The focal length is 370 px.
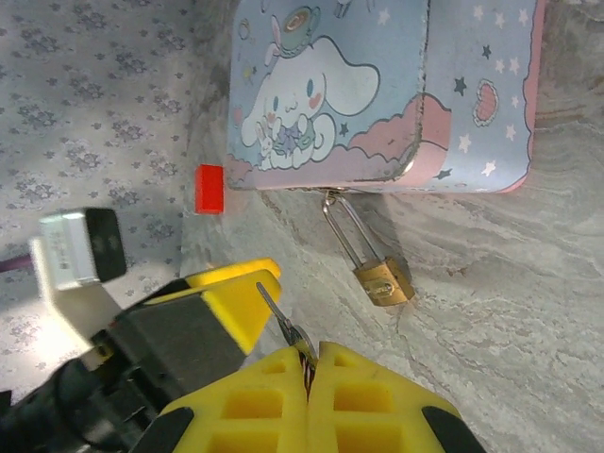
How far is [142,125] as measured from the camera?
65.6 cm

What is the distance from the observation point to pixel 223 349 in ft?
0.539

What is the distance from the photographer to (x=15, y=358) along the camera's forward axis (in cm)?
59.0

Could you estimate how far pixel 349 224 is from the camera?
0.257m

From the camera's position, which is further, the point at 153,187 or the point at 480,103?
the point at 153,187

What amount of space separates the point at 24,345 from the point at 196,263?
0.318m

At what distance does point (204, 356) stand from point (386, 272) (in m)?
0.102

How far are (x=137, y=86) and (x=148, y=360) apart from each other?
61.8cm

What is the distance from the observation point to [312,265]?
299 mm

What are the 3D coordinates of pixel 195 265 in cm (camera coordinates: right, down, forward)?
(-17.1, 6.2, 58.7)

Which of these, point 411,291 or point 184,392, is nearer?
point 184,392

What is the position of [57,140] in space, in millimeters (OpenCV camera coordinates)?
(-400, -141, 594)

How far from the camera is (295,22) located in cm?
18.2

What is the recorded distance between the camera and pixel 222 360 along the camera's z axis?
0.164 m

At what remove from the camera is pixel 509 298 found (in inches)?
6.41

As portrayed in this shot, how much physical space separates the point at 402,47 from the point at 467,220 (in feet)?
0.315

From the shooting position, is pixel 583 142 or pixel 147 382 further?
pixel 147 382
